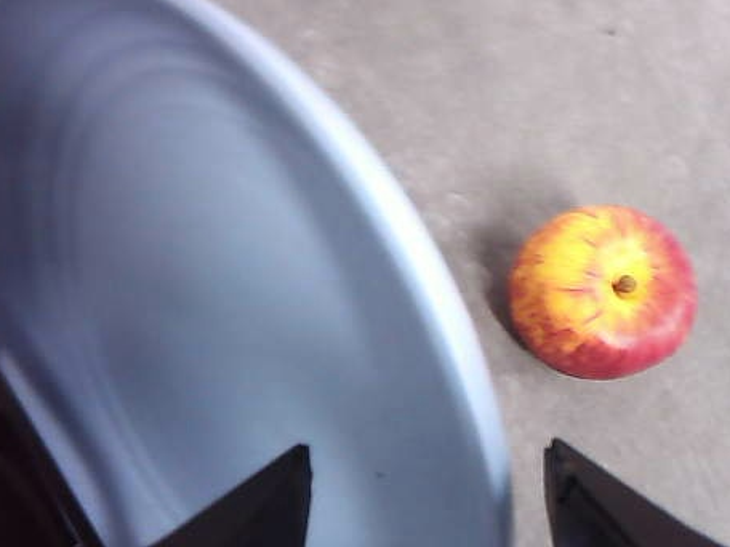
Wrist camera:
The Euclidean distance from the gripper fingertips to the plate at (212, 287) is 85 millimetres.
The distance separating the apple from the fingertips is 180 millimetres.
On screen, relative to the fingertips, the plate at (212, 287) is higher.
